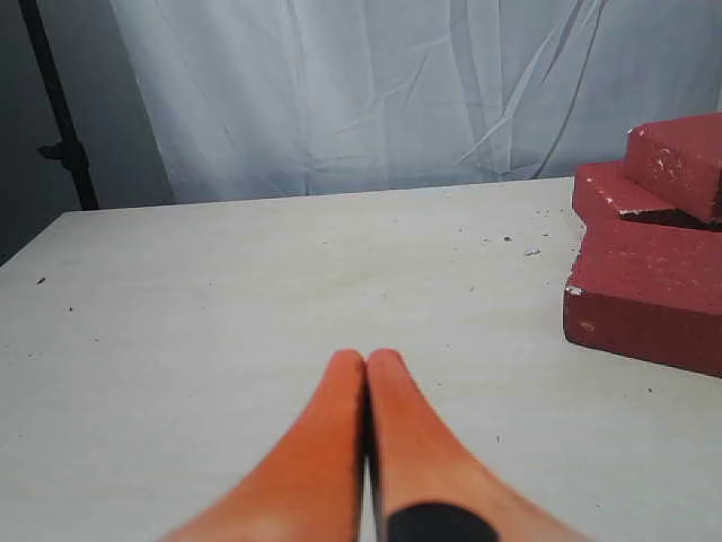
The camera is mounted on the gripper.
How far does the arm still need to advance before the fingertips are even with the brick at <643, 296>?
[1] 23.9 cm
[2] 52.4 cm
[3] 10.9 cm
[1]
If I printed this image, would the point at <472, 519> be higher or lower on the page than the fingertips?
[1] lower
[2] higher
[1]
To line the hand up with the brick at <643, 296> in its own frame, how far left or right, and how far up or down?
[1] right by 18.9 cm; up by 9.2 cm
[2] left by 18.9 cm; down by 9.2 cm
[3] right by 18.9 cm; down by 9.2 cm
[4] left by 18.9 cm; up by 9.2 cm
[3]
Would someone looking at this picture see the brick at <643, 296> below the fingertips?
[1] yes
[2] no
[2]
